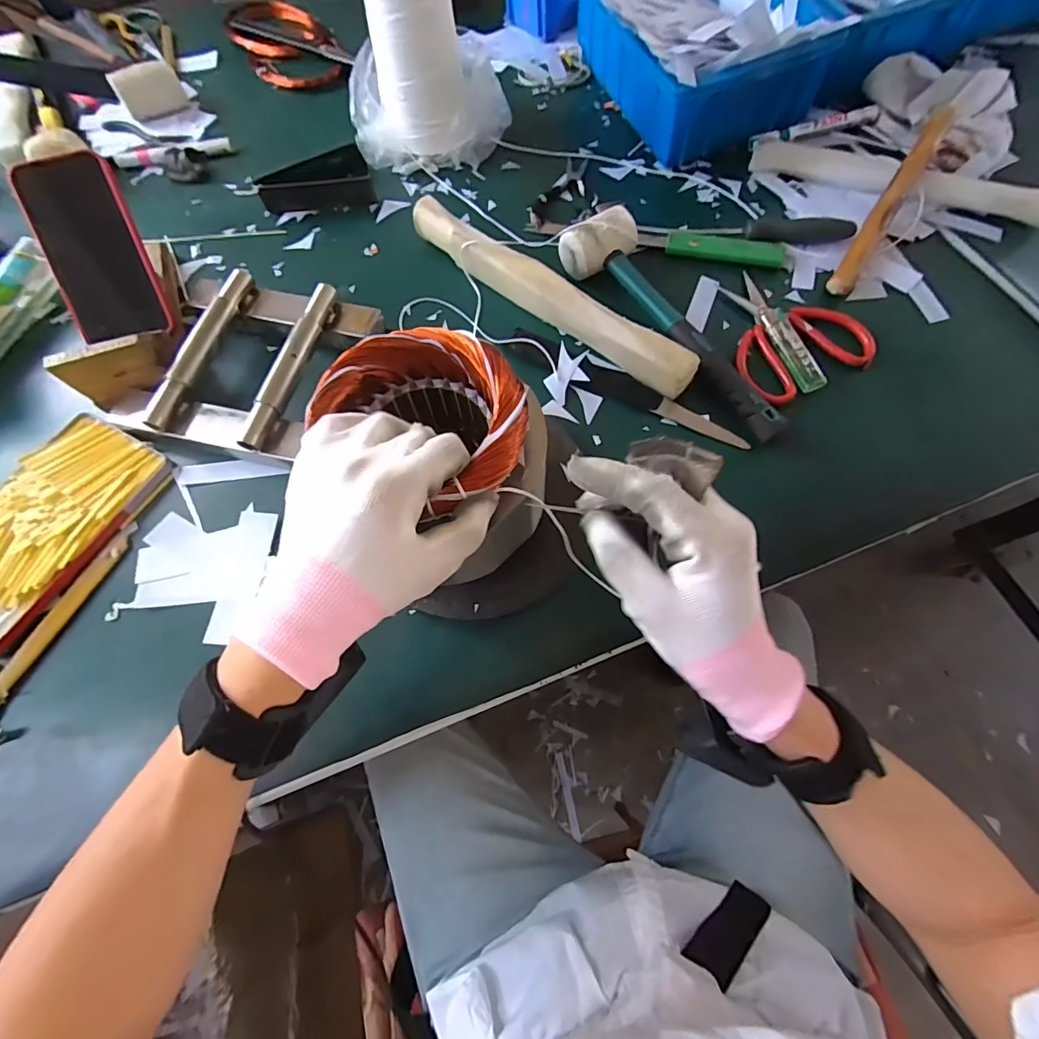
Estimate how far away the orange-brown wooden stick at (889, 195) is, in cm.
47.9
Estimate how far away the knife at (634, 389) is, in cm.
43.8
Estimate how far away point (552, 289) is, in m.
0.446
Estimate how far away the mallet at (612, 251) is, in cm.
44.0
